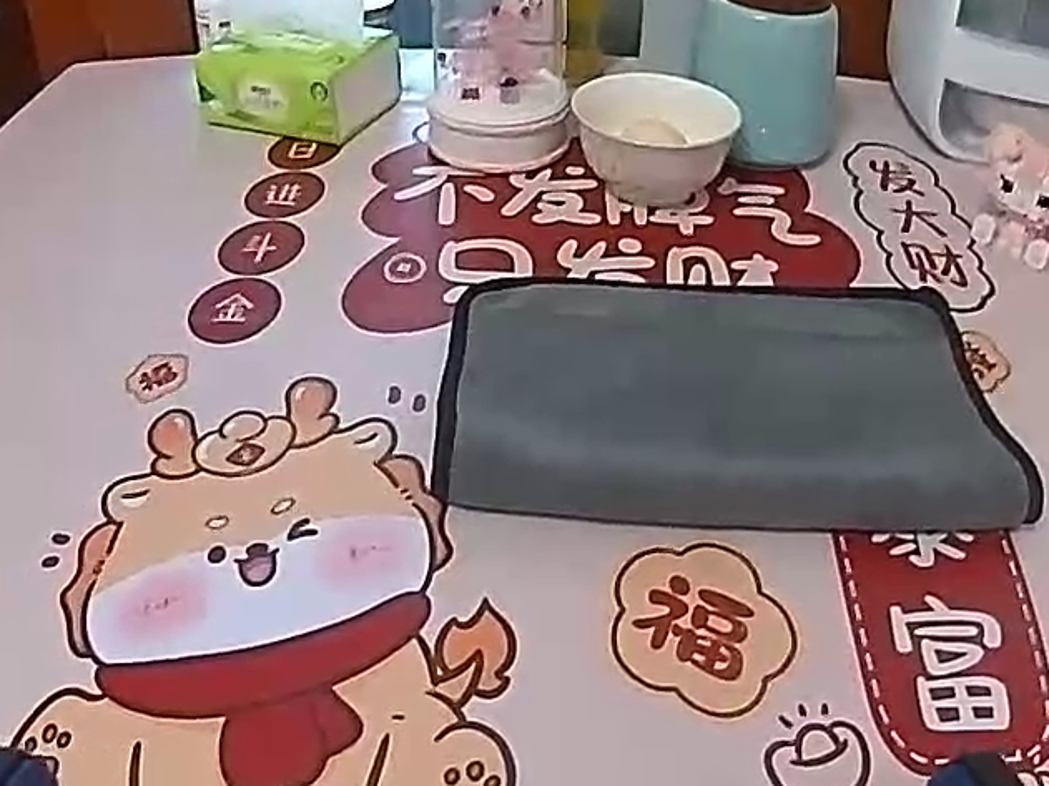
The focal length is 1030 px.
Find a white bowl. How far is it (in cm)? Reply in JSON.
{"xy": [655, 135], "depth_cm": 66.4}
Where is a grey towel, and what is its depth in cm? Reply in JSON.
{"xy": [582, 404], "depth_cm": 50.5}
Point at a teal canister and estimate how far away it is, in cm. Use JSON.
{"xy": [767, 45], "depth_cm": 64.1}
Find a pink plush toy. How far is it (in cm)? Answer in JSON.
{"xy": [1044, 186], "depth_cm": 59.8}
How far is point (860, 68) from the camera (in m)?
0.848
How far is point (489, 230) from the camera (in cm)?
65.0
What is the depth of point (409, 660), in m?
0.422
